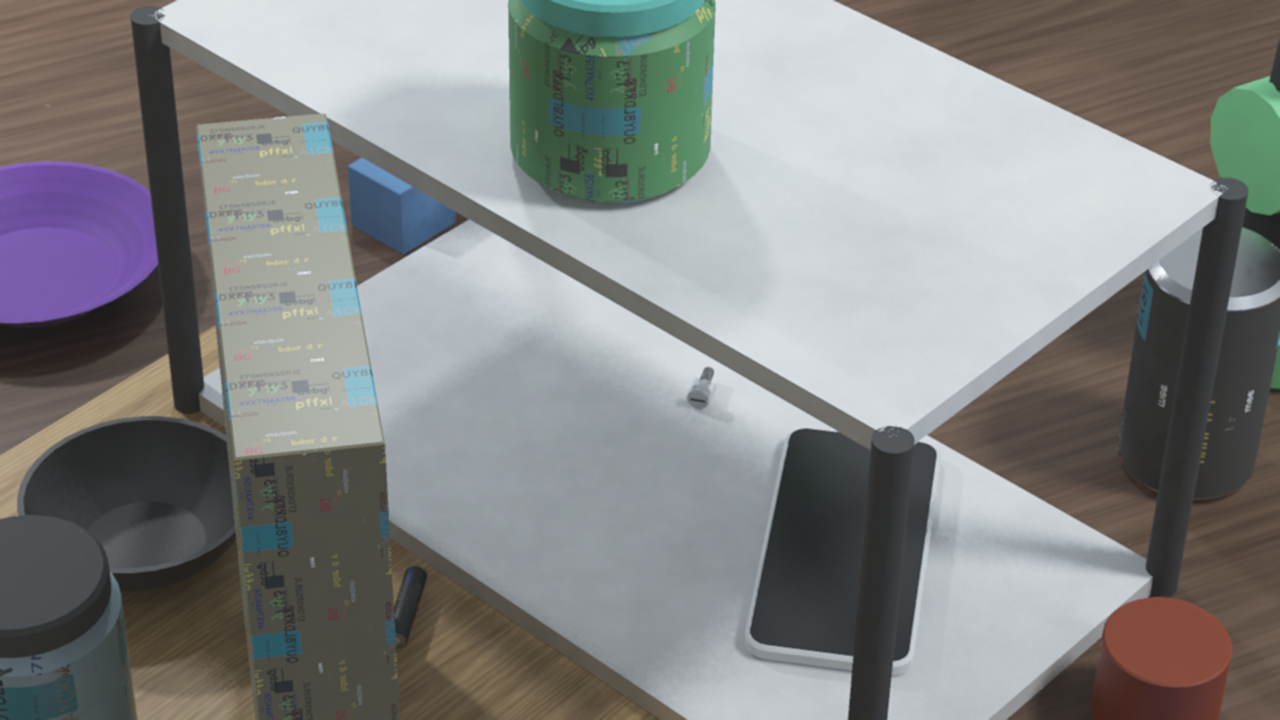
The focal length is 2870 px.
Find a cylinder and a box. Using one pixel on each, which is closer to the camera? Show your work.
Cylinder: pixel (1161, 663), depth ≈ 121.7 cm
Box: pixel (299, 424), depth ≈ 98.8 cm
Depths: 98.8 < 121.7
Closer: box
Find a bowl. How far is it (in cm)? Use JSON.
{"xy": [140, 495], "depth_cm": 135.2}
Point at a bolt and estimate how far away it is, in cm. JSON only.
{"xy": [701, 390], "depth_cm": 139.4}
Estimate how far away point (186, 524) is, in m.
1.34
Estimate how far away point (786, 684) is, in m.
1.25
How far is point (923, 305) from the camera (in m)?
1.12
